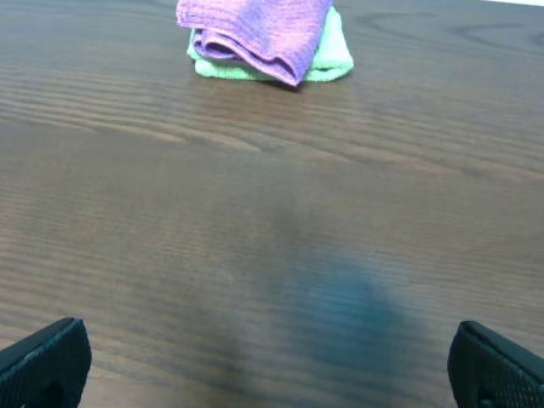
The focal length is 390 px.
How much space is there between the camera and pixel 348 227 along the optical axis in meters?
0.27

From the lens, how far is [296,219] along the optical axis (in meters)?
0.27

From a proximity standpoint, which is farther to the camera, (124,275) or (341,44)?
(341,44)

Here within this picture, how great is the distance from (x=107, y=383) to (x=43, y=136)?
209mm

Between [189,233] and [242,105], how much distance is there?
142 millimetres

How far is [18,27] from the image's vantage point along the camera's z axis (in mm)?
416

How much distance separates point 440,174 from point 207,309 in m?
0.20

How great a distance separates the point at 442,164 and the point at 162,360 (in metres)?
0.25

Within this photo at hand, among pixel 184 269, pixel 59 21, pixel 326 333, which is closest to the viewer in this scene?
pixel 326 333

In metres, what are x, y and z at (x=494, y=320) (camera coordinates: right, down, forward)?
(0.130, 0.068, 0.230)

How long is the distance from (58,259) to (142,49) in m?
0.25

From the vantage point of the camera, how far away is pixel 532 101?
378 millimetres

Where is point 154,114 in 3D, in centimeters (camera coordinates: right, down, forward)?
(-10.1, -7.7, 33.4)

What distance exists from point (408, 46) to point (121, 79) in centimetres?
30.5

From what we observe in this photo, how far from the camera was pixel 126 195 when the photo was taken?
0.28 m

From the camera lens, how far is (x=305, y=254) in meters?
0.25

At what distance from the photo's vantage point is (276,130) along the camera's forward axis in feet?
1.08

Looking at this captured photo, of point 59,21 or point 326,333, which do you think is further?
point 59,21

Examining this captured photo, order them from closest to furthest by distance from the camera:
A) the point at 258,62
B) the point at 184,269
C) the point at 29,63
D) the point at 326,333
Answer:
the point at 326,333, the point at 184,269, the point at 258,62, the point at 29,63

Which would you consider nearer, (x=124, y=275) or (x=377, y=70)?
(x=124, y=275)

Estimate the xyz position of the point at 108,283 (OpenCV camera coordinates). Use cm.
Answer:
(-9.7, 4.7, 23.2)

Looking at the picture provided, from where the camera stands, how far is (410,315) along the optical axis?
9.04 inches

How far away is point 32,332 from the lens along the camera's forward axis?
211 mm
